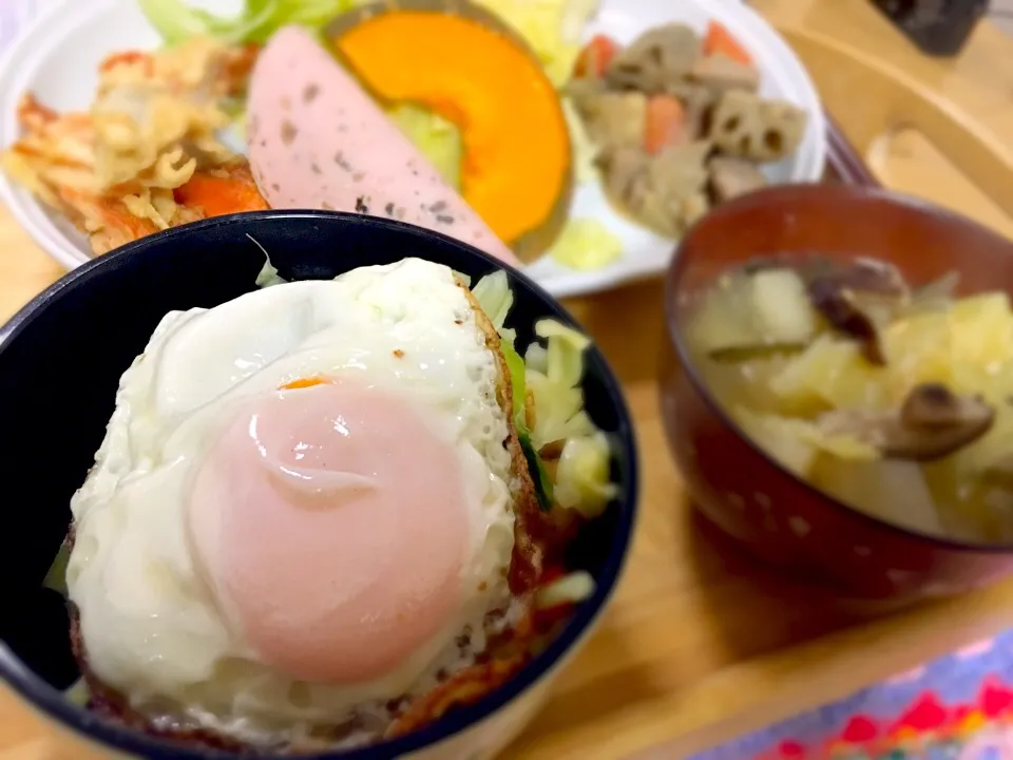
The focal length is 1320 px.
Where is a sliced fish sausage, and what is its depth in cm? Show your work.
Position in the image: (344, 147)
Opposite edges: (251, 79), (515, 263)
Size in pixels = sqrt((515 - 251)**2 + (263 - 79)**2) = 322 px
Real size ~ 7.7 cm
Distance = focal length * real size / size in pixels = 1320 * 7.7 / 322 = 31.6 cm
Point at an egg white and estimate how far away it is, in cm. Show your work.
Position in the image: (182, 423)
Opposite edges: (114, 685), (447, 271)
Size in pixels = sqrt((447 - 114)**2 + (685 - 271)**2) = 531 px
Real size ~ 9.2 cm
Distance = focal length * real size / size in pixels = 1320 * 9.2 / 531 = 22.9 cm
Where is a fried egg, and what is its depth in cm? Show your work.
Position in the image: (300, 504)
Opposite edges: (139, 710), (460, 288)
Size in pixels = sqrt((460 - 139)**2 + (710 - 288)**2) = 530 px
Real size ~ 8.9 cm
Distance = focal length * real size / size in pixels = 1320 * 8.9 / 530 = 22.2 cm
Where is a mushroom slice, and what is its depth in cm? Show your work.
Position in the image: (916, 423)
Opposite edges: (823, 430), (994, 417)
Size in pixels = sqrt((994 - 823)**2 + (430 - 417)**2) = 171 px
Real size ~ 4.3 cm
Distance = focal length * real size / size in pixels = 1320 * 4.3 / 171 = 33.2 cm
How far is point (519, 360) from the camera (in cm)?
25.0
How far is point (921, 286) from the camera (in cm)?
38.7
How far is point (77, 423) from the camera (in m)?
0.24
